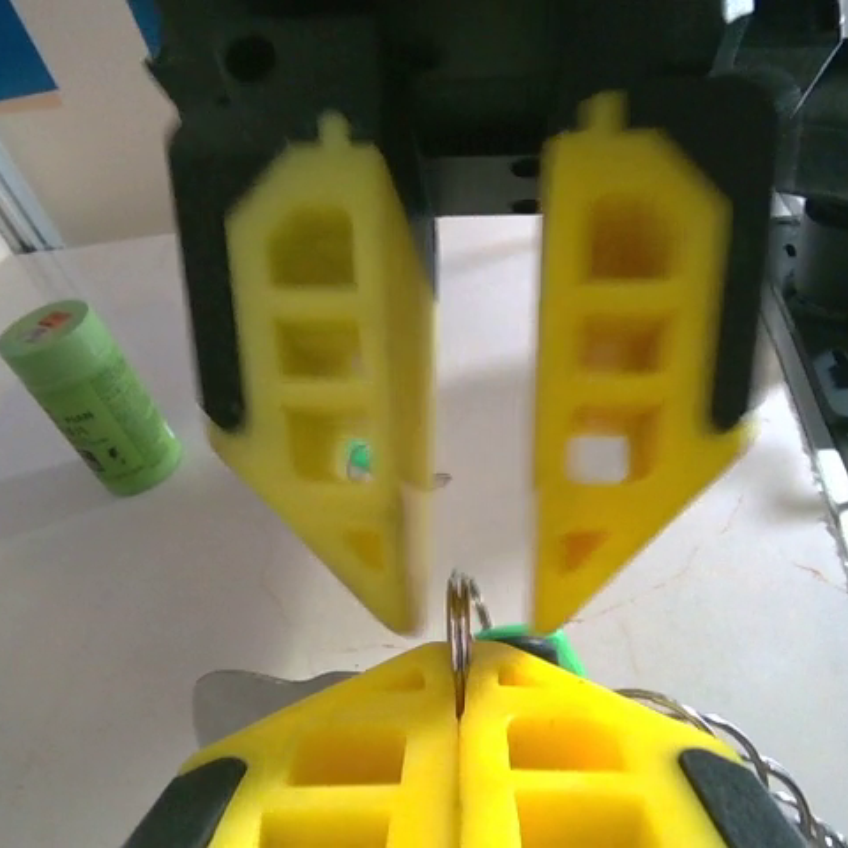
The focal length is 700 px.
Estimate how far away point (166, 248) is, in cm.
66.1
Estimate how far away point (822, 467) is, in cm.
32.5
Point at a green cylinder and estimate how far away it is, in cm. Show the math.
Pixel: (89, 398)
Edge pixels: (30, 311), (162, 479)
Apparent size = sqrt((162 - 30)^2 + (479 - 311)^2) = 214 px
Actual size ≈ 11.5 cm
Depth = focal length * actual size / apparent size = 700 * 11.5 / 214 = 37.6 cm
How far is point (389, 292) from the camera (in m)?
0.083
